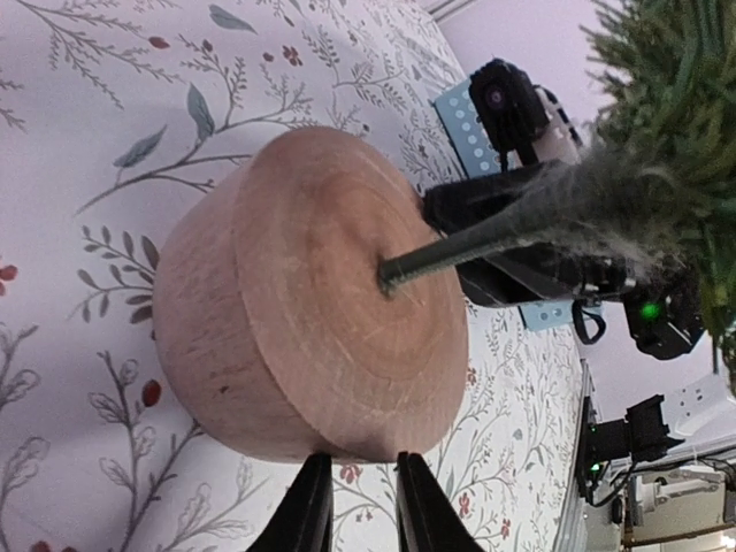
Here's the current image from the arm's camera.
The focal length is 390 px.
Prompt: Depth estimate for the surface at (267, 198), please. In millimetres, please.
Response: Approximately 89 mm.

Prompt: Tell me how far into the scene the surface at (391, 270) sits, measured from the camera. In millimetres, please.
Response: Roughly 112 mm.

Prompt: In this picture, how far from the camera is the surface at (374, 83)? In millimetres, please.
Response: Somewhere near 285 mm.

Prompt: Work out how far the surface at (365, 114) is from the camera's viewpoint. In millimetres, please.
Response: Maybe 254 mm.

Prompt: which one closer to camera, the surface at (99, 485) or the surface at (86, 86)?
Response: The surface at (99, 485) is nearer.

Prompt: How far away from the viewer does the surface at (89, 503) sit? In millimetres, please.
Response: 71 mm or so.

